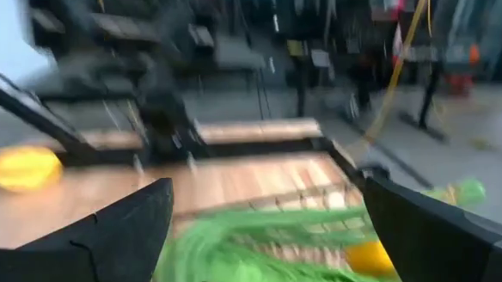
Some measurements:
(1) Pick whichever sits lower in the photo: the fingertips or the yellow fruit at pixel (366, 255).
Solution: The yellow fruit at pixel (366, 255).
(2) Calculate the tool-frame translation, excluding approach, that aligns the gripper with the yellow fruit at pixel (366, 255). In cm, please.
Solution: 9.2 centimetres to the right, then 12.2 centimetres down.
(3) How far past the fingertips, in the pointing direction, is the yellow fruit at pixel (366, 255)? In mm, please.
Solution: 93 millimetres.
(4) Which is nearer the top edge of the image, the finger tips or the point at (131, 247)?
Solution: The finger tips.
